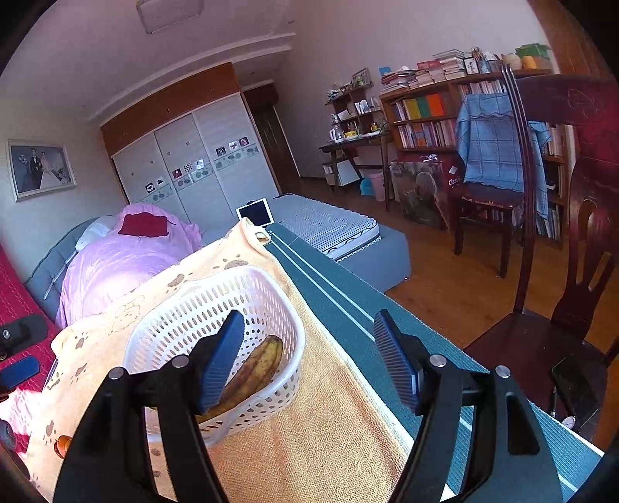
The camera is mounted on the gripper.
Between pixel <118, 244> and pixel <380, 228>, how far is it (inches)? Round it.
61 inches
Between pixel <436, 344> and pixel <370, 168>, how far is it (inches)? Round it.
121 inches
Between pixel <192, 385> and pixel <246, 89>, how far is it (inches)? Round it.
227 inches
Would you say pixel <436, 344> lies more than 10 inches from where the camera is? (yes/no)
no
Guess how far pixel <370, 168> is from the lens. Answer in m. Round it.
2.91 metres
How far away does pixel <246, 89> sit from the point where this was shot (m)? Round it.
4.27 metres
